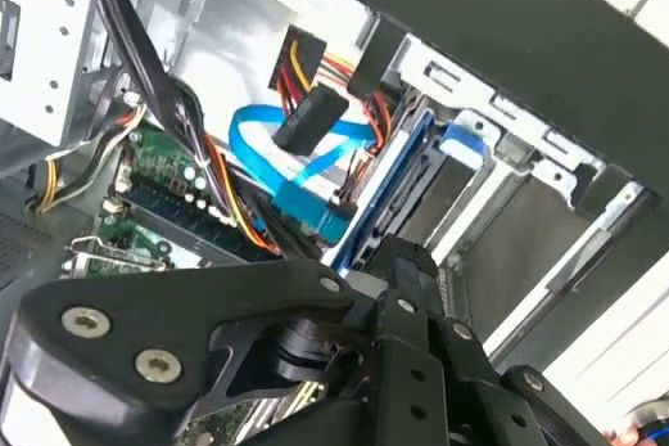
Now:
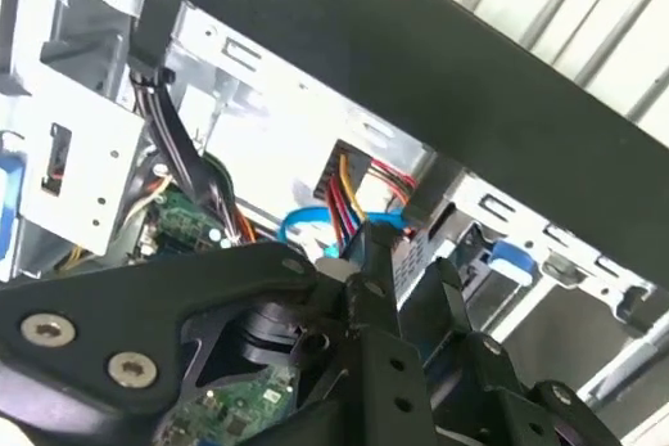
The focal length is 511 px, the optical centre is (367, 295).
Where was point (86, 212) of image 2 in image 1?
[39, 97]
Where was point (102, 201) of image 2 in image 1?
[54, 84]
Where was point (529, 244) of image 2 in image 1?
[479, 126]
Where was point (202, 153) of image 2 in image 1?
[169, 74]
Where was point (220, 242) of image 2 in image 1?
[193, 178]
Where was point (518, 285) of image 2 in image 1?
[472, 175]
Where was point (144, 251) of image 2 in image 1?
[119, 188]
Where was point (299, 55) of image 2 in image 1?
out of view
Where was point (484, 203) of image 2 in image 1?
[429, 73]
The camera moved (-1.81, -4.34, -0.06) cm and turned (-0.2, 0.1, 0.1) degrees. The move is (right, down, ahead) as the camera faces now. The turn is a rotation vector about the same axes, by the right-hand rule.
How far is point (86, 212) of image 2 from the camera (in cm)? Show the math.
Match in image 1: (39, 97)
Lens distortion: small
Without the rotation = (39, 97) rotated by (0.2, -0.1, -0.1) degrees = (37, 95)
Disparity in y = 95 − 212 = -117 px
Pixels from centre = 95 − 295 = -200 px
Depth = (focal length × move down − pixels from centre × move ahead) / disparity = (511 × (-4.34) − (-200) × (-0.06)) / (-117) = (-2217.74 − 12) / (-117) = -2229.74 / (-117) = 19.1 cm
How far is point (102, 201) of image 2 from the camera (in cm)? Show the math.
Match in image 1: (54, 84)
Lens distortion: small
Without the rotation = (54, 84) rotated by (0.2, -0.1, -0.1) degrees = (52, 82)
Disparity in y = 82 − 201 = -119 px
Pixels from centre = 82 − 295 = -213 px
Depth = (focal length × move down − pixels from centre × move ahead) / disparity = (511 × (-4.34) − (-213) × (-0.06)) / (-119) = (-2217.74 − 12.78) / (-119) = -2230.52 / (-119) = 18.7 cm
